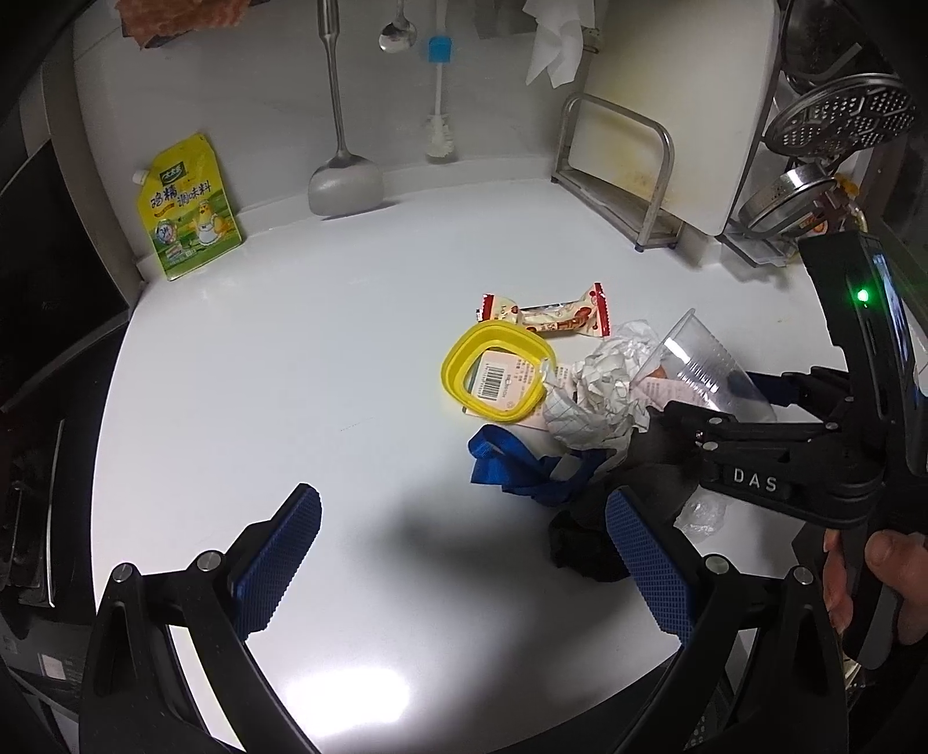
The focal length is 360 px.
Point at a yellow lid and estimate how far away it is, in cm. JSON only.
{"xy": [494, 333], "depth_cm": 25.6}
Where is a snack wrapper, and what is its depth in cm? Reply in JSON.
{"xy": [584, 315], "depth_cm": 28.0}
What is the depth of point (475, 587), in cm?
18.3
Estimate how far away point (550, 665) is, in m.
0.154
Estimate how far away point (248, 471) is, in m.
0.215
